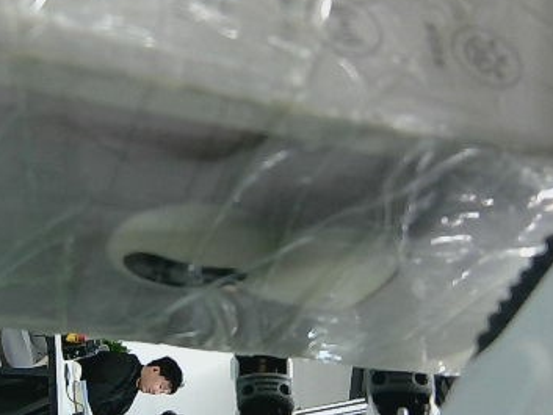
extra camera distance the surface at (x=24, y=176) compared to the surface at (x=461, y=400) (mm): 71
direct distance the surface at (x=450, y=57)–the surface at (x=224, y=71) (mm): 48
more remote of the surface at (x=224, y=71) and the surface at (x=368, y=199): surface at (x=368, y=199)
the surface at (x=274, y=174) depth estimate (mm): 155
